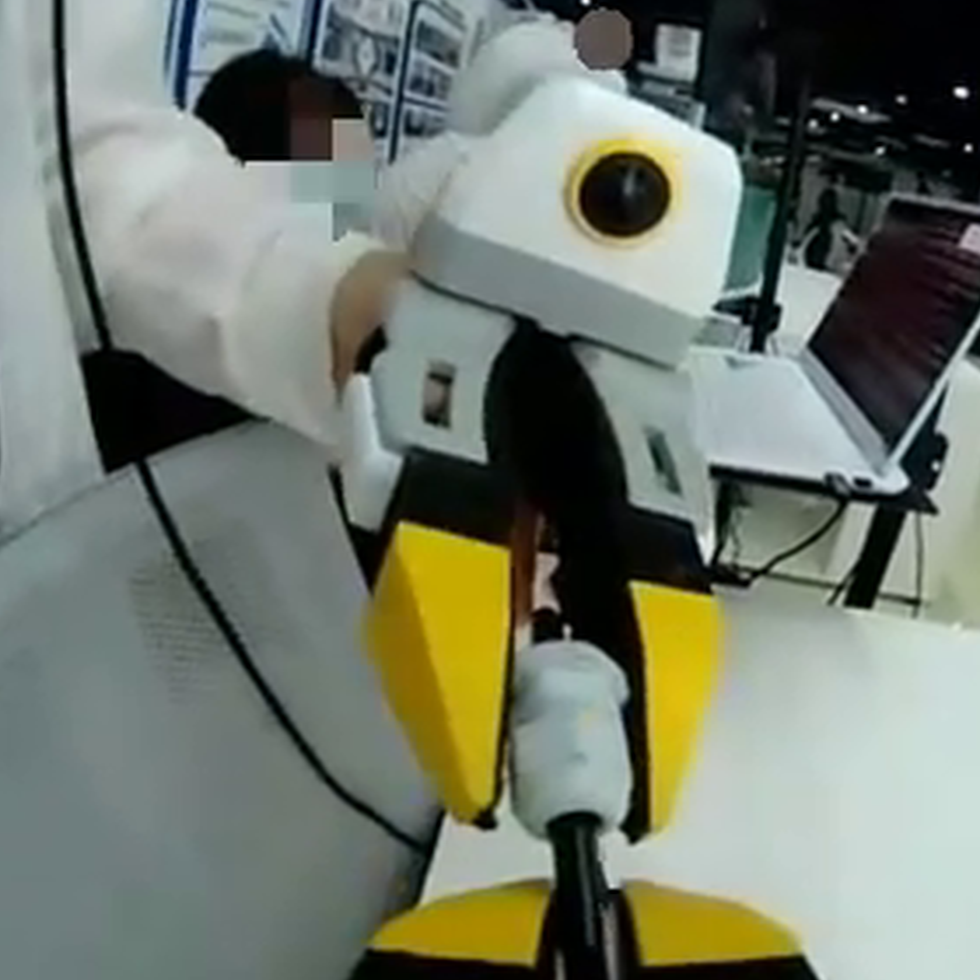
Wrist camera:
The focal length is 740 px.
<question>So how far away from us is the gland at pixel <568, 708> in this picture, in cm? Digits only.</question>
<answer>11.2</answer>
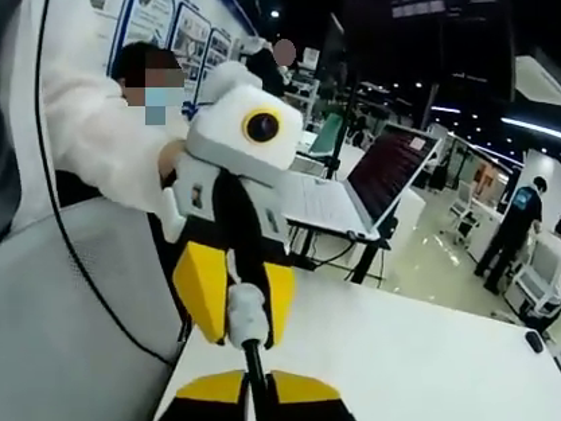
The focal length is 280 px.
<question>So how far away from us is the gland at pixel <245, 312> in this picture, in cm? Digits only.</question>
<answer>12.9</answer>
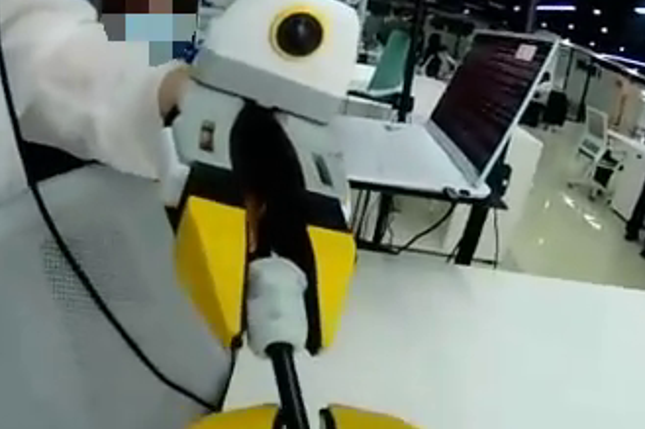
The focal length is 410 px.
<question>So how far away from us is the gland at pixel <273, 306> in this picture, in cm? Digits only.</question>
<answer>12.1</answer>
